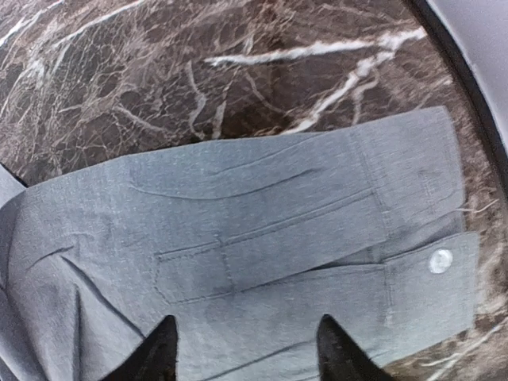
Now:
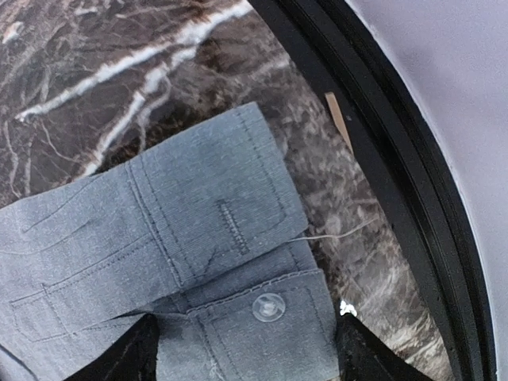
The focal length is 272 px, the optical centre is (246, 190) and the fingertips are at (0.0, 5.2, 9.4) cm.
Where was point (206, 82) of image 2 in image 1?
[403, 81]
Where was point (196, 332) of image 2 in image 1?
[385, 281]
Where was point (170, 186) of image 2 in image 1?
[390, 153]
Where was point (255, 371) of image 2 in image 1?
[417, 319]
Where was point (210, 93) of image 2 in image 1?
[406, 89]
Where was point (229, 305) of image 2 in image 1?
[415, 256]
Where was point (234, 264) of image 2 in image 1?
[426, 221]
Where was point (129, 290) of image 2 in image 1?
[339, 239]
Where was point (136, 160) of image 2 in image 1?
[362, 127]
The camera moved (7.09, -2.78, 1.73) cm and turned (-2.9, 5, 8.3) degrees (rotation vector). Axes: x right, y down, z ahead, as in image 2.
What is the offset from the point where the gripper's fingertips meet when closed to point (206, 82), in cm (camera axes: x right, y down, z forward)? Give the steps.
In image 1: (403, 81)
Lens distortion: too large to triangulate
Estimated depth ≈ 9.3 cm
Right of the camera ≈ -1.5 cm
Down from the camera ≈ -3.9 cm
Offset = (right, down, depth) - fingertips = (-1.5, -3.9, 9.3) - (0.0, 5.2, 9.4) = (-1.5, -9.1, -0.1) cm
Between the fingers? no
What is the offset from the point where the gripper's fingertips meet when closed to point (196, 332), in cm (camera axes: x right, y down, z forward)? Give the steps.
In image 1: (385, 281)
Lens distortion: too large to triangulate
Estimated depth ≈ 8.9 cm
Right of the camera ≈ -1.8 cm
Down from the camera ≈ 5.2 cm
Offset = (right, down, depth) - fingertips = (-1.8, 5.2, 8.9) - (0.0, 5.2, 9.4) = (-1.8, 0.0, -0.5) cm
Between the fingers? yes
